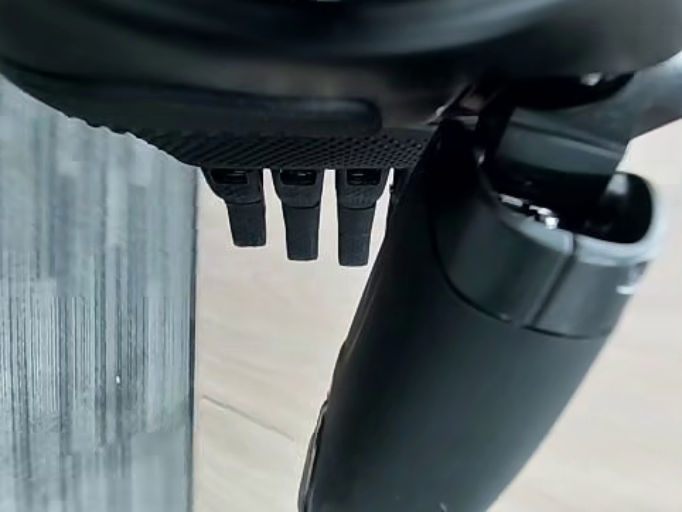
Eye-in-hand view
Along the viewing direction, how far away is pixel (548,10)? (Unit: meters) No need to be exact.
0.04
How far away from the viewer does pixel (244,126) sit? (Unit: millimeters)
63
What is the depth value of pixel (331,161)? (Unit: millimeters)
106
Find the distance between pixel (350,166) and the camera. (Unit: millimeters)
108
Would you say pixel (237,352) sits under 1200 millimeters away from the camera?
Yes.
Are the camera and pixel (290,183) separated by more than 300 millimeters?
No.
